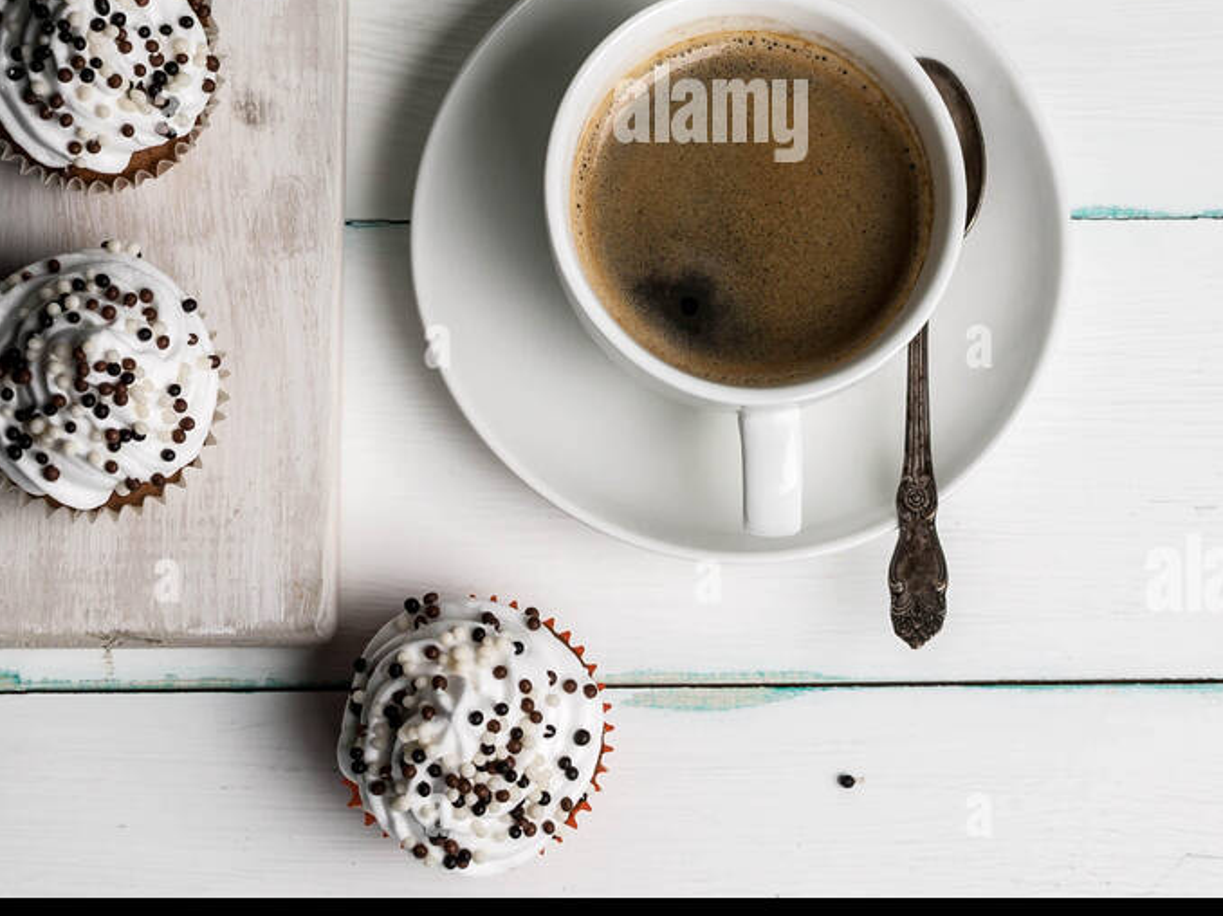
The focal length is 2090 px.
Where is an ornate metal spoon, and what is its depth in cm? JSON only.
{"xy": [919, 478], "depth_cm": 47.8}
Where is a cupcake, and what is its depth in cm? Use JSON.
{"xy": [473, 732], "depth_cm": 46.3}
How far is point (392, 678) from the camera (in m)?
0.472
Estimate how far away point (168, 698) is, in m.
0.500
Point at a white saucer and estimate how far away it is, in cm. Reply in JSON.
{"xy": [617, 410], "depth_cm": 49.0}
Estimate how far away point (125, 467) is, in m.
0.465
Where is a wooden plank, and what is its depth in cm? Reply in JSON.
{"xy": [188, 228], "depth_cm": 49.2}
